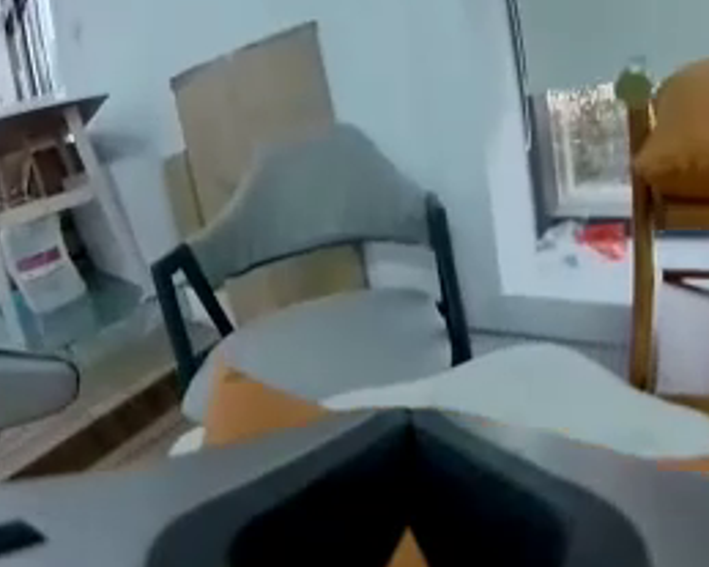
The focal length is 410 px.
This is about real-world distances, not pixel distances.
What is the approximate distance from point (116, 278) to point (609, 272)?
6.721 ft

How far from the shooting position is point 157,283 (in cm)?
69.0

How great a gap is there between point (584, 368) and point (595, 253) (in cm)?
47.9

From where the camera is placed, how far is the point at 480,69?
663 millimetres

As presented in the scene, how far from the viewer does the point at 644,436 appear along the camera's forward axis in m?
0.36

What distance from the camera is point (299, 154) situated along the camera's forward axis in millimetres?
895

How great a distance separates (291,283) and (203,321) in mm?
531

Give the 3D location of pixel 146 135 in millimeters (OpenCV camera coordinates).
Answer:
(-850, -565, 1537)

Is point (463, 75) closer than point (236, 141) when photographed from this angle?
Yes

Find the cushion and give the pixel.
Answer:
(250, 406)

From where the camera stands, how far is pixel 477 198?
0.75 metres

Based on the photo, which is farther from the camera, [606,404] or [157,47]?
[157,47]

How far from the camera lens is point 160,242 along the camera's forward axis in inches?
61.82

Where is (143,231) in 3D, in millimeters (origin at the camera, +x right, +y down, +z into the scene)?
(-801, -177, 1509)

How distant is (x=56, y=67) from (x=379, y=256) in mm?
3696

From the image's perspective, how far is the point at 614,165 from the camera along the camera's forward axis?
0.83 m

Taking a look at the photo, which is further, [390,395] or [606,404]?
[390,395]

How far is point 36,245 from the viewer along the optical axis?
1630 millimetres
